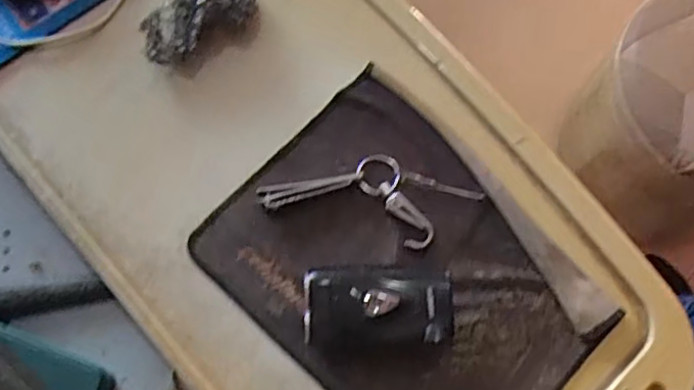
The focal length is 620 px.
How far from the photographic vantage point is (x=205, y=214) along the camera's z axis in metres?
0.44

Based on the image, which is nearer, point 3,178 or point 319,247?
point 319,247

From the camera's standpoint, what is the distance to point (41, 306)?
0.44 metres

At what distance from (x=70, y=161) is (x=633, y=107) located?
26.77 inches

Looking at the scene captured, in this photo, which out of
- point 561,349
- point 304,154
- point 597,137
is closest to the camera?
point 561,349

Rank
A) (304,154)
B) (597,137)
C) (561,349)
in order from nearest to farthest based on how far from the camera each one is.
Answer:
(561,349), (304,154), (597,137)

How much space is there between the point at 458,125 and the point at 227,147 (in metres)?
0.17

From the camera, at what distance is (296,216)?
1.397ft

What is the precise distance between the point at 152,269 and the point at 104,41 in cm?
18.0

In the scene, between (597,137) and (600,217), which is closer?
(600,217)

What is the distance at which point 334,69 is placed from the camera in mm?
463

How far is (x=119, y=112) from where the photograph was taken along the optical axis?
45.3 cm

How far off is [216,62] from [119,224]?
0.448ft

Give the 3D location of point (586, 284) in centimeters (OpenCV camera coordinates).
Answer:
(15.5, 5.8, 40.1)

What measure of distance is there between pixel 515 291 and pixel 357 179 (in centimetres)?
12.8

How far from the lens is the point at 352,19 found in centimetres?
47.0

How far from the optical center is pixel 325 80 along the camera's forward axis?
46.5cm

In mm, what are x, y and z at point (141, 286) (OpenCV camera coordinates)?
(-138, 61, 415)

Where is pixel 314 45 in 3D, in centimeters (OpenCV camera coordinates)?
(-2.4, -11.3, 46.7)

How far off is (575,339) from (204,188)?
27.1 cm

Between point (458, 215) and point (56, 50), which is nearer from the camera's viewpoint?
point (458, 215)

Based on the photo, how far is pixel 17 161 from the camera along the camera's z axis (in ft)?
1.45

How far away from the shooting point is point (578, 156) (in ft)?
3.13
